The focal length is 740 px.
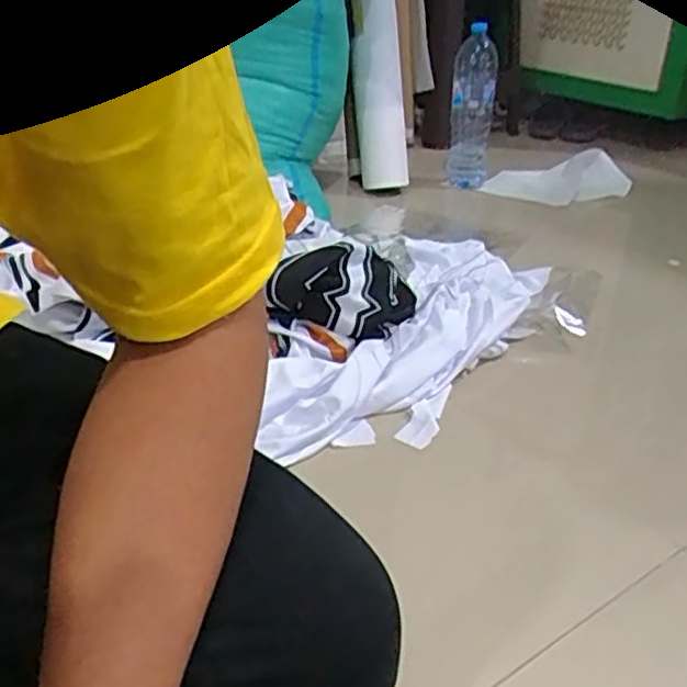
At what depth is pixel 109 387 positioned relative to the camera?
359 millimetres

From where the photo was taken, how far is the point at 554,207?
130.4 cm

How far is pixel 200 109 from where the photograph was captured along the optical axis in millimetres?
305

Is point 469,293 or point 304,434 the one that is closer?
point 304,434

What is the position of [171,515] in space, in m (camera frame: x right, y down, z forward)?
(-0.078, 0.078, 0.334)

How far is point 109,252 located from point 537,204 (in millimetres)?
1133

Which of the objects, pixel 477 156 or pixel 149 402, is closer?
pixel 149 402

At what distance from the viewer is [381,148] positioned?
1356 millimetres

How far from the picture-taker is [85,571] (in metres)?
0.325

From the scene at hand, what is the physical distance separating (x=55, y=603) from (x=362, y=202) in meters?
1.213

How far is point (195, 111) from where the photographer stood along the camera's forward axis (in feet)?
0.995

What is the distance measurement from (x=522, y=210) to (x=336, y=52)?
0.433 m

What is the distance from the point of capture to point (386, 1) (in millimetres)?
1255

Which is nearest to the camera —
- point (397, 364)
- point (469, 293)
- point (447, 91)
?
point (397, 364)

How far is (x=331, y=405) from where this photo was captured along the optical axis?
0.728m

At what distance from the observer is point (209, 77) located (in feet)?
1.011

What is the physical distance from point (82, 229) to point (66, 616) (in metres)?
0.168

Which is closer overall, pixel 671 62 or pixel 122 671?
pixel 122 671

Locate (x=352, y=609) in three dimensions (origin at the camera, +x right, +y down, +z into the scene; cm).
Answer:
(0.5, 15.0, 41.3)

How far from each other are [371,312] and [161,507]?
50.4 cm

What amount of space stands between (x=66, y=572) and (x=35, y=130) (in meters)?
0.191

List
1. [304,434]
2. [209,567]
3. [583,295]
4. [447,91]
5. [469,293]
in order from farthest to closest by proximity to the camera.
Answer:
[447,91] > [583,295] > [469,293] > [304,434] > [209,567]

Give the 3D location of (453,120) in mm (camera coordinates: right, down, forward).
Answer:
(209, -422, 1392)
